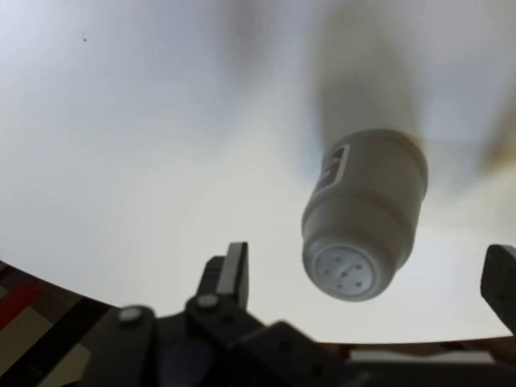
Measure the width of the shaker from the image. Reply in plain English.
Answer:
It measures about 3.9 centimetres.
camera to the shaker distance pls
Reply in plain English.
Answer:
The camera is 14.7 centimetres from the shaker.
